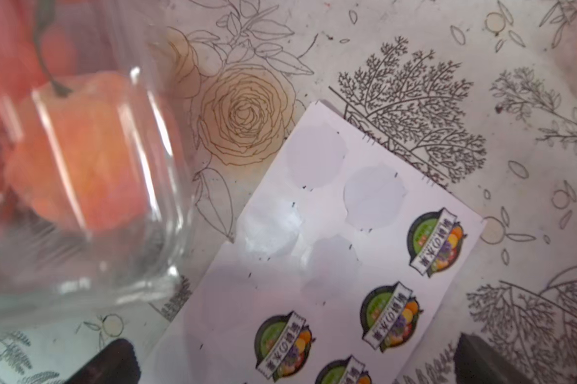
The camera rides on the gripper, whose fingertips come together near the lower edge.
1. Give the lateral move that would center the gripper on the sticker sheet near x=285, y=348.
Left 4 millimeters
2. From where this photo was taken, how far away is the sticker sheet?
119 millimeters
